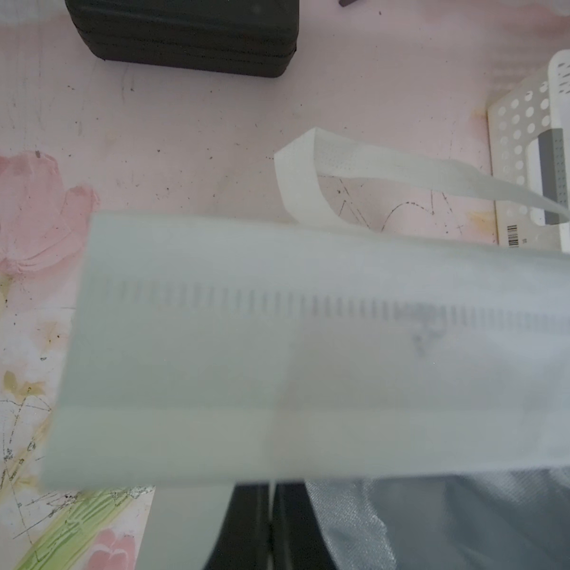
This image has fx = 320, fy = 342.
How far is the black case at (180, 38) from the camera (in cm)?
27.1
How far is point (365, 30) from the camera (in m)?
0.346
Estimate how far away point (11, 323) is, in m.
0.295
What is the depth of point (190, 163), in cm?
31.9
